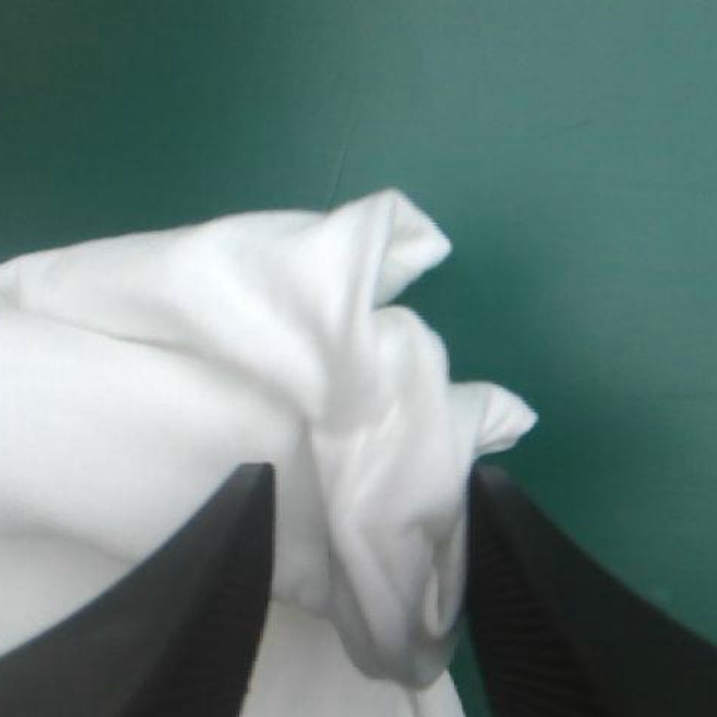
**Question:** Gripper-to-T-shirt near <368, 478> alignment offset, please. (Unit: millimetres) Positive means left and up.
**Answer:** 0, 7

**Question:** Where along the depth axis is the T-shirt near <368, 478>, counting from the camera, in millimetres?
**Answer:** 120

